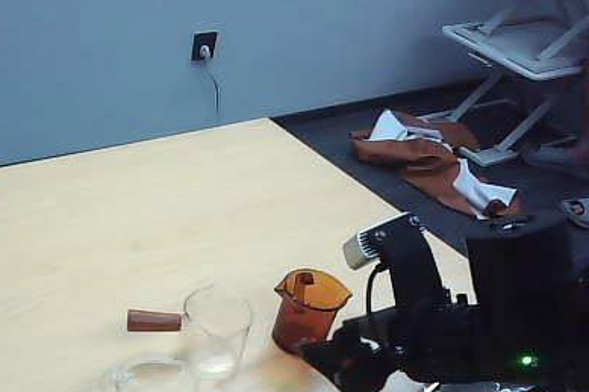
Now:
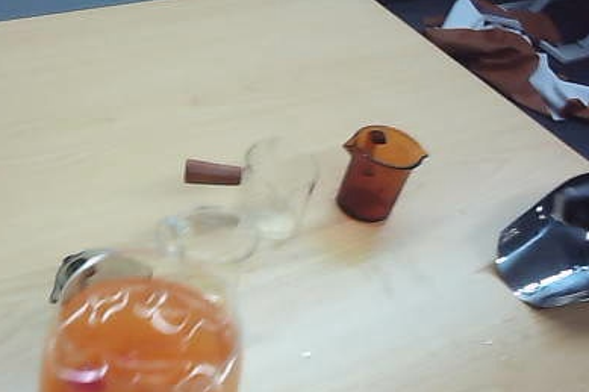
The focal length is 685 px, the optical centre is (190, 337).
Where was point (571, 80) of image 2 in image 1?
[491, 183]
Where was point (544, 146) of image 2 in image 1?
[462, 271]
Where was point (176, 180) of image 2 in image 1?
[119, 328]
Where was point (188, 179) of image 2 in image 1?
[130, 327]
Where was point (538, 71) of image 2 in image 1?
[460, 176]
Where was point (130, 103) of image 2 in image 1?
[74, 252]
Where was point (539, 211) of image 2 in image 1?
hidden
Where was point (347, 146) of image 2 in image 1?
[278, 290]
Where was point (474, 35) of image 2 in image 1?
[399, 145]
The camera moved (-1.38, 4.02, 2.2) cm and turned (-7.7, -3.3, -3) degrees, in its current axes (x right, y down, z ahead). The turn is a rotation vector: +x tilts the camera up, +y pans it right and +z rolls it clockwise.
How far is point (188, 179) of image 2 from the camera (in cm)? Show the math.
In image 1: (130, 327)
Lens distortion: small
Corrected for the turn = (130, 327) rotated by (7.7, 3.3, 3) degrees = (172, 232)
Disparity in y = 232 - 179 = 53 px
Pixels from centre = 232 - 337 = -105 px
Depth = (focal length · move down - pixels from centre · move ahead) / disparity = (685 · 4.02 - (-105) · 2.2) / 53 = (2753.7 - (-231)) / 53 = 2984.7 / 53 = 56.3 cm
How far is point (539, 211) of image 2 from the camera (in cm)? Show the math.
In image 1: hidden, so can't triangulate
Depth by eye ≈ 59.1 cm
